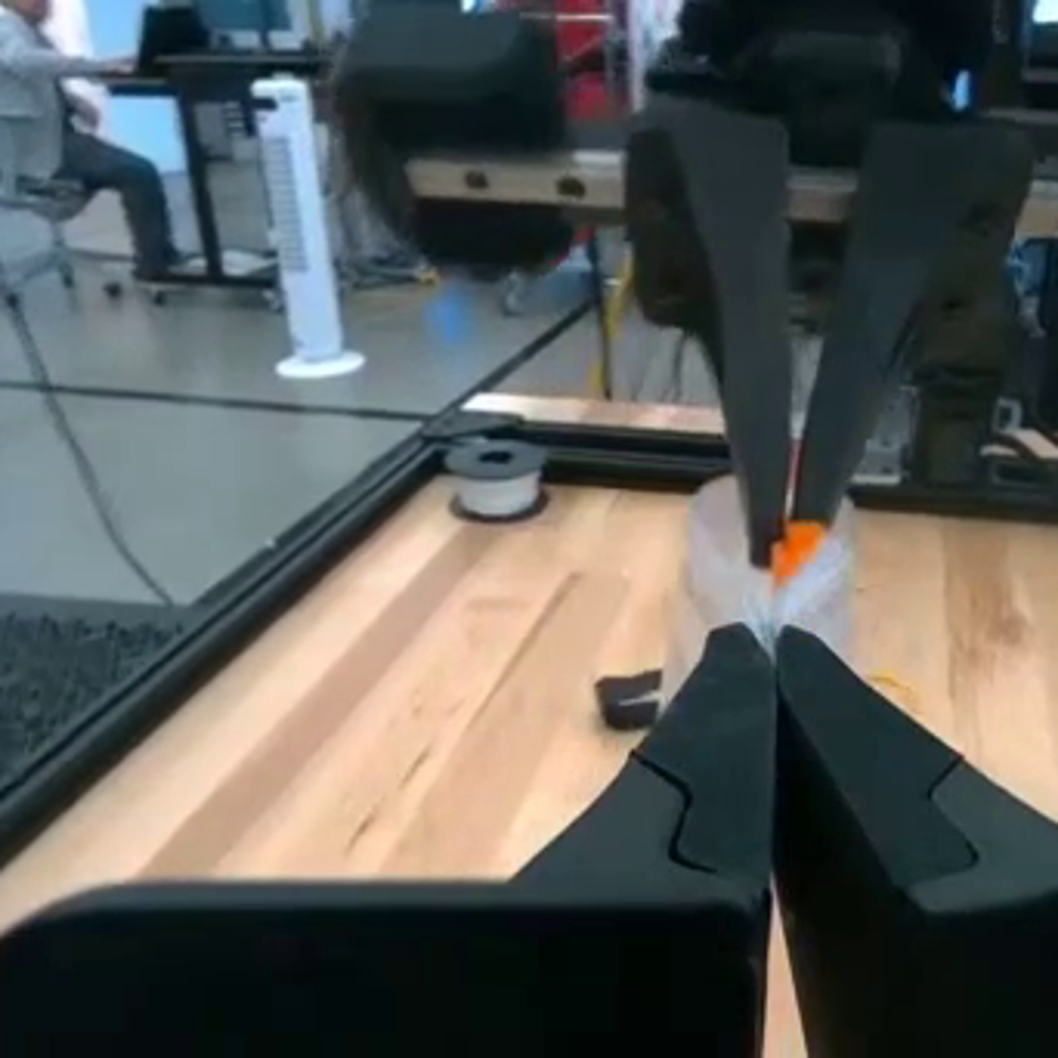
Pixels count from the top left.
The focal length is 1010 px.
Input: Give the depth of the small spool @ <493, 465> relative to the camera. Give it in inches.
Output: 26.7 in
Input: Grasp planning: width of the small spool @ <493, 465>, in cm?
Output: 5.5 cm
